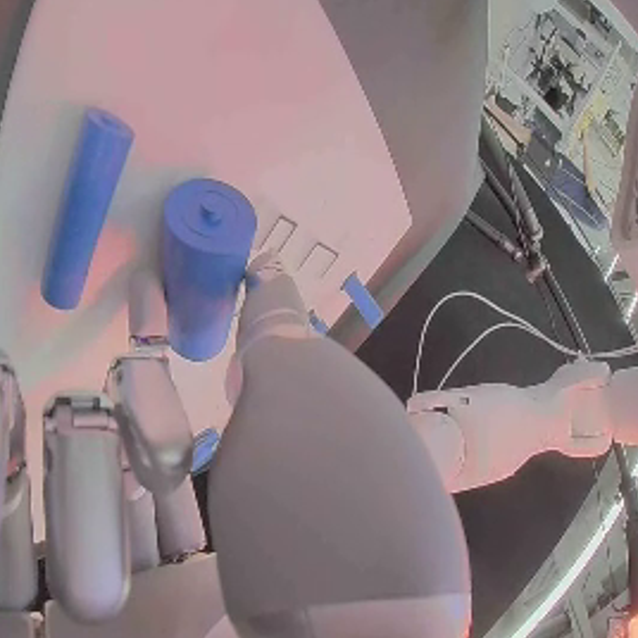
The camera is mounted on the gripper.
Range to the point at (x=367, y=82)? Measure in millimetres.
158 millimetres
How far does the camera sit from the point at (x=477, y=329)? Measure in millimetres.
748 millimetres
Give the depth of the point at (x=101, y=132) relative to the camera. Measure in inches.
2.4 inches
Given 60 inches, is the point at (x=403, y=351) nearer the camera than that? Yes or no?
Yes
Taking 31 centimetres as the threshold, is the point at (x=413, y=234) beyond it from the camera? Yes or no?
Yes
